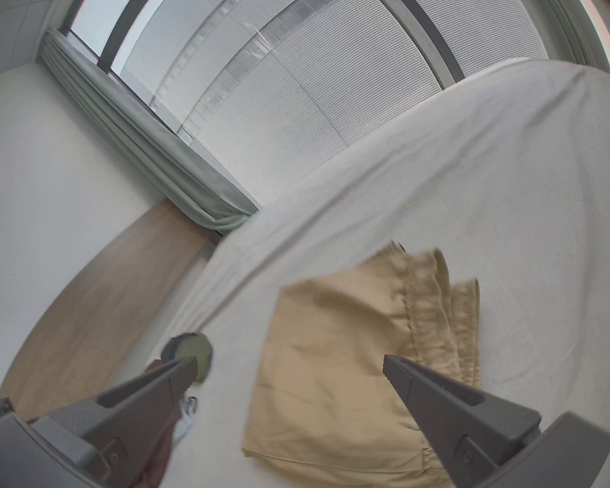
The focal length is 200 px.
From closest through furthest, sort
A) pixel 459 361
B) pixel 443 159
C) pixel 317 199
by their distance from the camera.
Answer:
pixel 459 361 < pixel 443 159 < pixel 317 199

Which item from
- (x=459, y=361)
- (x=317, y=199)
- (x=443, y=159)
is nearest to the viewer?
(x=459, y=361)

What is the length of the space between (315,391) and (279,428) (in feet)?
0.152

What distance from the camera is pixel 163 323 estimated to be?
2.662ft

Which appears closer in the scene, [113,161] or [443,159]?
[443,159]

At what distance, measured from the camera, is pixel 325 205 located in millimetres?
534

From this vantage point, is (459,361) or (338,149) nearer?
(459,361)

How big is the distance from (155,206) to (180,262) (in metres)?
0.391

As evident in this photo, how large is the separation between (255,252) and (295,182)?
26.71 inches

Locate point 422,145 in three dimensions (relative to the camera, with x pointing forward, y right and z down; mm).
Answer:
(431, 289, -242)

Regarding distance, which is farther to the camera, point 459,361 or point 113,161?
point 113,161

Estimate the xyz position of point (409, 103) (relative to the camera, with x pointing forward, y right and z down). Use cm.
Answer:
(86.1, 54.2, -72.1)

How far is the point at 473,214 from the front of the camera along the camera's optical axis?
0.215 metres

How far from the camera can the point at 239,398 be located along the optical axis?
24.1 centimetres

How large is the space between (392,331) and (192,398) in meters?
0.415

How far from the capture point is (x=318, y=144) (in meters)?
1.048

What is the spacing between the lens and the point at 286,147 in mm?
1073

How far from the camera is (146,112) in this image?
2.818 feet

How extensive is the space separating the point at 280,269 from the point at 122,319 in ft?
2.642

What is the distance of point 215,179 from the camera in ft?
3.610

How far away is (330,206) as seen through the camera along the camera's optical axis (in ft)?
1.703

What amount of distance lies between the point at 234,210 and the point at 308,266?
3.153 ft

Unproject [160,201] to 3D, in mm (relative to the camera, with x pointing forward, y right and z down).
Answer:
(1062, -894, -280)
